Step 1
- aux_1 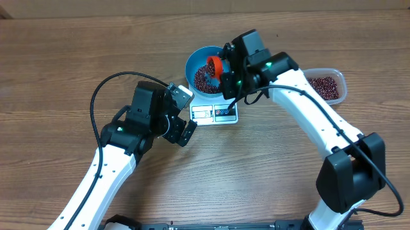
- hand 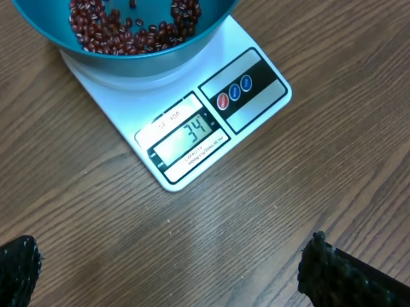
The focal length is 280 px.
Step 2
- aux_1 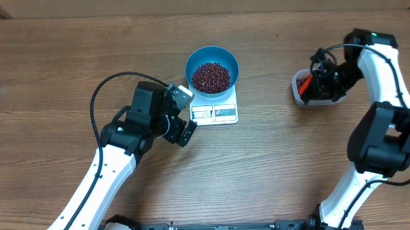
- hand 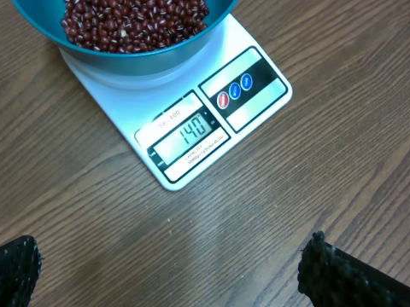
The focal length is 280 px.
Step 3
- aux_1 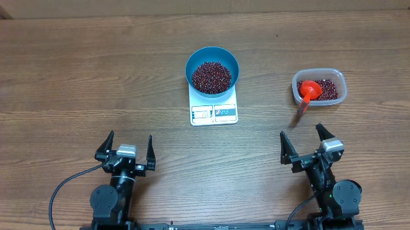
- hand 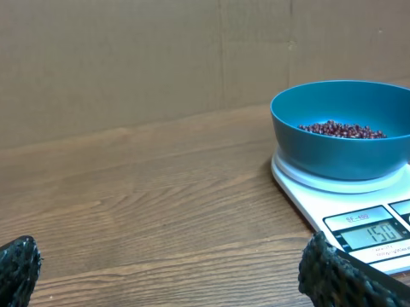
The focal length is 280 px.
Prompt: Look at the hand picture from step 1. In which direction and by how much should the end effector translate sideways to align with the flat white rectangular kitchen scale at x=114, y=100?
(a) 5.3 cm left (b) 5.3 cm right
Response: a

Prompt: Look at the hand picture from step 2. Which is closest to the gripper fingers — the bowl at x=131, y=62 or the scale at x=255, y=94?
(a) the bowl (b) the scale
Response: a

